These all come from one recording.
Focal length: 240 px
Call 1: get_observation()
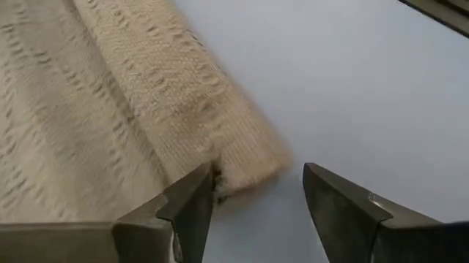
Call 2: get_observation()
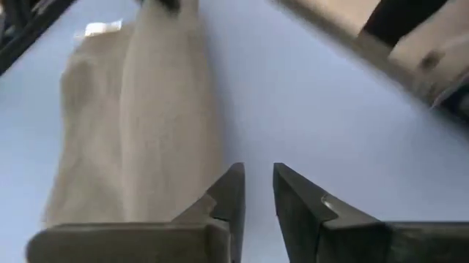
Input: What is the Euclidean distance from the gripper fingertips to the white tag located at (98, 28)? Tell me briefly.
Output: Roughly 0.271 metres.
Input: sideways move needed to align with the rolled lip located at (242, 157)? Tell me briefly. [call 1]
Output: Close to 0.008 metres left.
